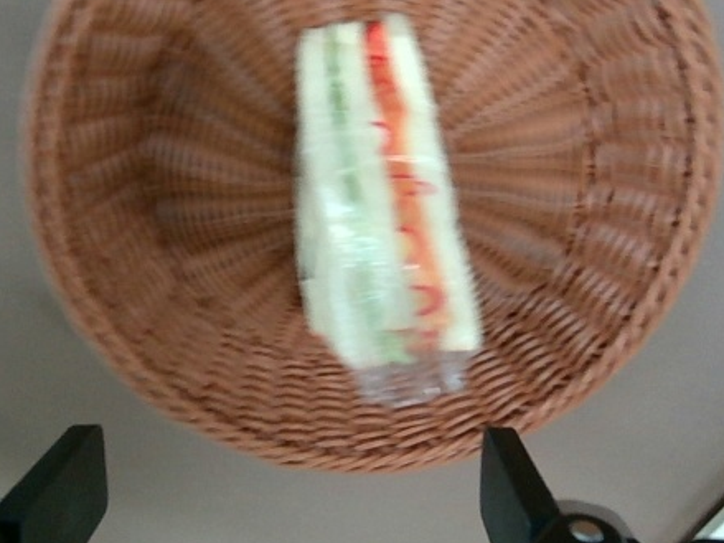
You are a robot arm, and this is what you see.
Depth-wise, which is further back, point <502, 217> or point <680, 73>?
point <502, 217>
What's the range from the camera to point <431, 63>, in meters? Leave out the unit.
0.289
Give me the direct distance from point <543, 2> to point <190, 316>. Use meters. Leave out the unit.
0.226
If I'm looking through this camera, how far away is point <667, 30>, in meters? Leave out the unit.
0.253
How far is point <63, 188> from where the picture was taken, in meters? Leave out the unit.
0.262
how far is point <63, 188> from point <502, 217> in real life
Use meters. Leave out the unit.
0.205
